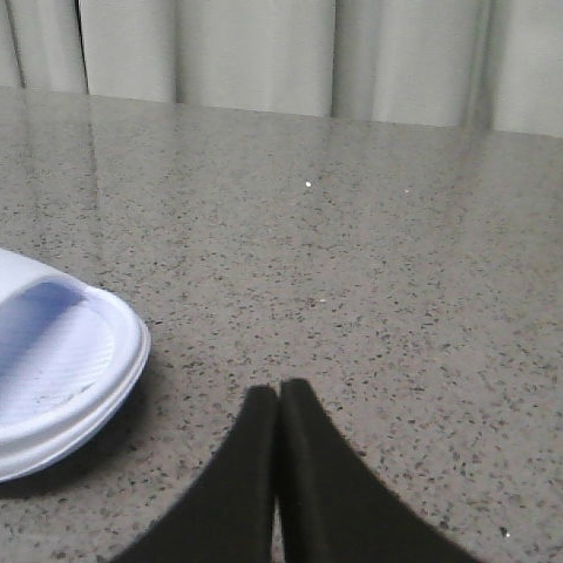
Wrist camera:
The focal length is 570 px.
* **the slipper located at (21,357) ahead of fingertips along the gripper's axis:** 0.083 m
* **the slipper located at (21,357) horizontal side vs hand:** Left
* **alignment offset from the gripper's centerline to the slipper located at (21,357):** Left by 0.091 m; down by 0.030 m
